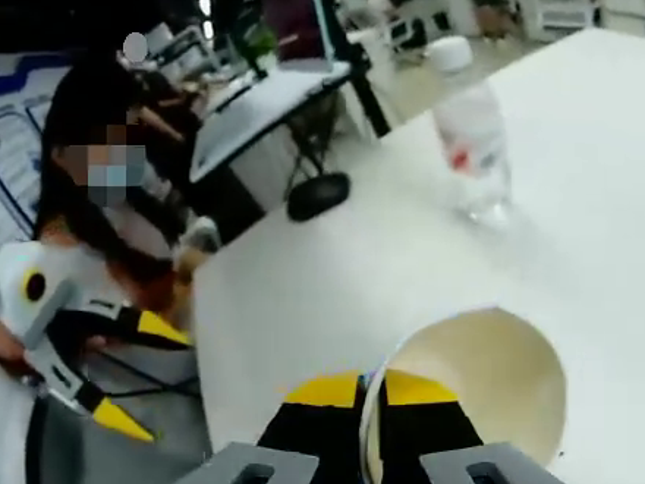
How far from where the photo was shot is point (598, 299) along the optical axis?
16.5 centimetres

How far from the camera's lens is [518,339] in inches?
4.40

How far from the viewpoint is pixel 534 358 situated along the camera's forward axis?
0.11 meters

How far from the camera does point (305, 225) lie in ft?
1.37

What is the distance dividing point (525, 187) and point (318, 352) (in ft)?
0.89

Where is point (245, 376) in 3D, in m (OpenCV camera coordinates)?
(-0.082, 0.137, 0.292)

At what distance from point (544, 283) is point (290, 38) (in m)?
0.52

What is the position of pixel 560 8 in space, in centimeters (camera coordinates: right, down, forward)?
(167.7, -173.2, 125.7)

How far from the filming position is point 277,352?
0.965 ft

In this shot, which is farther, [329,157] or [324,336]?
[329,157]

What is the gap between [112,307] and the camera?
0.722 ft

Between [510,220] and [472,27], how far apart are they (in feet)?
12.68

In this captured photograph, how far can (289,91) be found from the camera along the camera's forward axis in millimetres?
408

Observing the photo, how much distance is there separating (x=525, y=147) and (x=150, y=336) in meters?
0.45

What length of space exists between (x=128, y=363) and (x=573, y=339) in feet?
1.41

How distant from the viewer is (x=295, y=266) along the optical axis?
37.0 cm

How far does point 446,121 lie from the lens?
0.22 metres

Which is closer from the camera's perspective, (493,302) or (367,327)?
(493,302)

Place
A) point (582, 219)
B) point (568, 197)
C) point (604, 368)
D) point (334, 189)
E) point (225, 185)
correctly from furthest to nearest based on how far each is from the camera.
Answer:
1. point (225, 185)
2. point (334, 189)
3. point (568, 197)
4. point (582, 219)
5. point (604, 368)

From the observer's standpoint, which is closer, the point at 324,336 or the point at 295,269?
the point at 324,336

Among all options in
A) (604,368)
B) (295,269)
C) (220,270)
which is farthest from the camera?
(220,270)

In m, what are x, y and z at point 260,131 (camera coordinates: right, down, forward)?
(-0.083, -0.142, 0.380)

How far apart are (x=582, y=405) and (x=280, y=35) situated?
2.237ft
